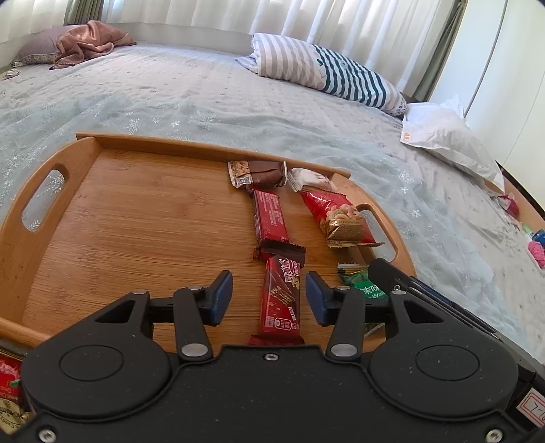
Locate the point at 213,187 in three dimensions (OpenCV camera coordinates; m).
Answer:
(-0.061, -0.029, 0.262)

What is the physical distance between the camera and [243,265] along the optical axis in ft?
0.66

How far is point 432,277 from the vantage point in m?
0.27

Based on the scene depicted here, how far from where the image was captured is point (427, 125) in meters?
0.87

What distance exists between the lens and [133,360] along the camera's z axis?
50 millimetres

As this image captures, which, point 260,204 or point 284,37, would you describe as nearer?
point 260,204

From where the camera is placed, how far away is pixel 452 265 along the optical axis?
30.2 centimetres

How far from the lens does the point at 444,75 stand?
1235 mm

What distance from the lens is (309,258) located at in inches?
9.00

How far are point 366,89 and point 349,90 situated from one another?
128 mm

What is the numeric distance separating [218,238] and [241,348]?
156 mm

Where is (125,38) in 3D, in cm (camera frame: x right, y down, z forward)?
(-79.7, -96.6, 96.9)

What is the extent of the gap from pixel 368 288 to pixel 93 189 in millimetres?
266

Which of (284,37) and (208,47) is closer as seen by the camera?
(284,37)

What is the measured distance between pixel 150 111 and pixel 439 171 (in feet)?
2.68

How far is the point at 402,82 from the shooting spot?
1470mm

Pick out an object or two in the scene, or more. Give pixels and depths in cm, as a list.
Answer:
- white pillow [450,136]: 76.1 cm
- white packet [307,177]: 30.1 cm
- brown bar [259,174]: 28.4 cm
- pink cloth [85,44]: 60.6 cm
- red peanut packet [337,218]: 23.0 cm
- wooden tray [136,211]: 20.5 cm

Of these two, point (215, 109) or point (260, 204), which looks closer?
point (260, 204)
